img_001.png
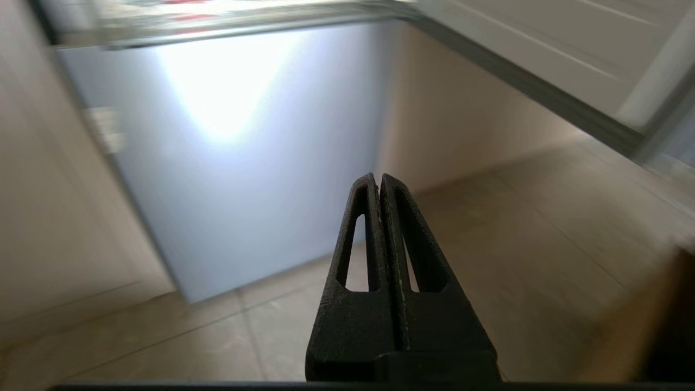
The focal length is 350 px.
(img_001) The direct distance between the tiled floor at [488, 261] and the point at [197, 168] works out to 39.2 in.
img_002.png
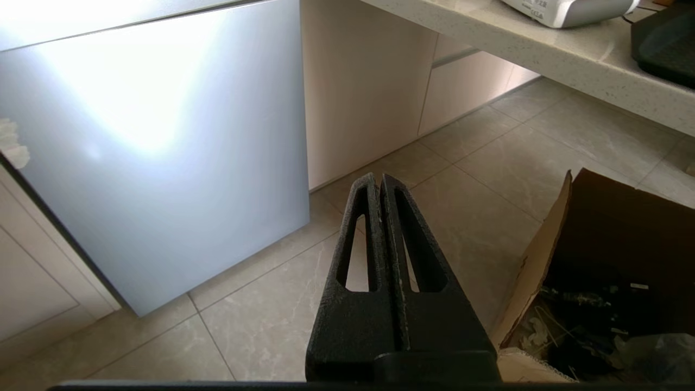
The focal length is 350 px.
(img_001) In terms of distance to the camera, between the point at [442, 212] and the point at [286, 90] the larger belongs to the point at [442, 212].
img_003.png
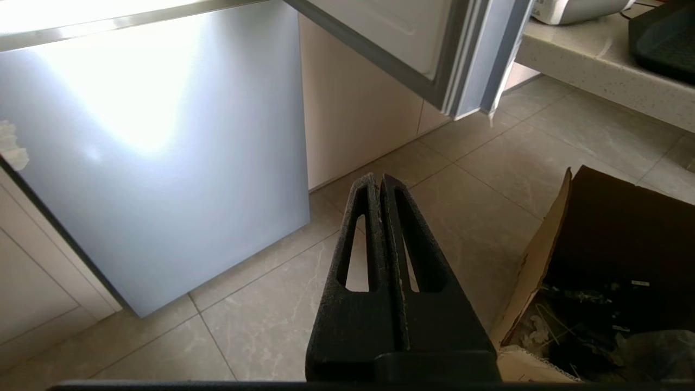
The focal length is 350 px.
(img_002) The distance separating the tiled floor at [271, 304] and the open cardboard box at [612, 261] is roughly 41.7 in.
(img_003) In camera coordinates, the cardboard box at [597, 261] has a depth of 43.1 in.
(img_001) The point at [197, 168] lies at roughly 30.0 in from the camera.
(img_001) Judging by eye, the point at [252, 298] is 43.4 in from the camera.
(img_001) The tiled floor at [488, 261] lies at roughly 48.7 in from the camera.
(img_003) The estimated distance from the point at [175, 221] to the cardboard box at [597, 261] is 49.4 in.
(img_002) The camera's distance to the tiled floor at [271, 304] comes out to 43.0 in.
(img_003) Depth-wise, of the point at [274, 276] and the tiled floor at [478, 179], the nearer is the point at [274, 276].
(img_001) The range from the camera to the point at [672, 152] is 14.2 in.
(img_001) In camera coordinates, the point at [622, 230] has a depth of 53.6 in.
